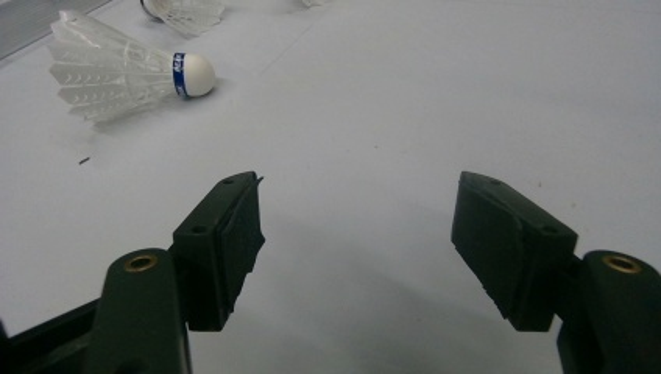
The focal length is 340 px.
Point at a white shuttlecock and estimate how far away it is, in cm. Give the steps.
Position in the image: (116, 74)
Opposite edges: (110, 119), (137, 43)
Apparent size = sqrt((137 - 110)**2 + (119 - 43)**2) = 81 px
True size ~ 4.8 cm
Distance = focal length * true size / apparent size = 340 * 4.8 / 81 = 20.1 cm
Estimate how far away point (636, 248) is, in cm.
12.1
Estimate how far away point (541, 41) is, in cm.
21.4
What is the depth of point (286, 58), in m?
0.237
